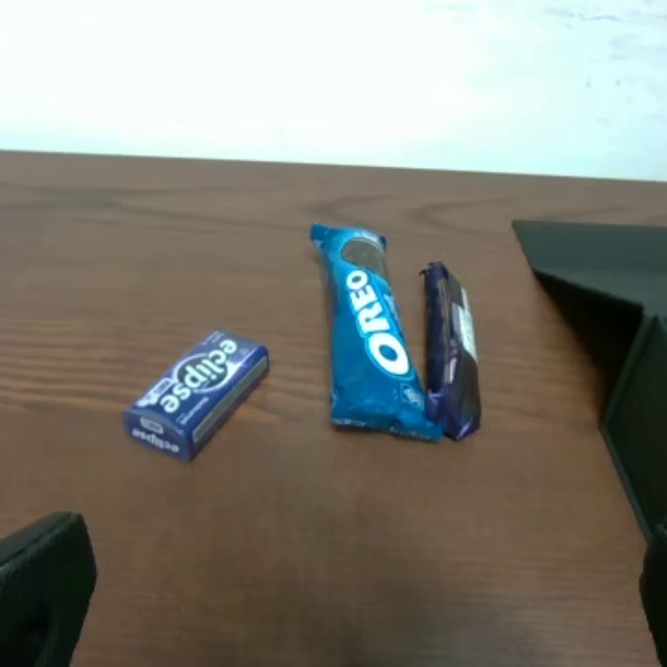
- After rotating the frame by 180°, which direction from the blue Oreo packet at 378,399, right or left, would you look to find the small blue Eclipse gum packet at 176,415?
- Right
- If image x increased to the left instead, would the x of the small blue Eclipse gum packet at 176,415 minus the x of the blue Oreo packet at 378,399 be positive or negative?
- Positive
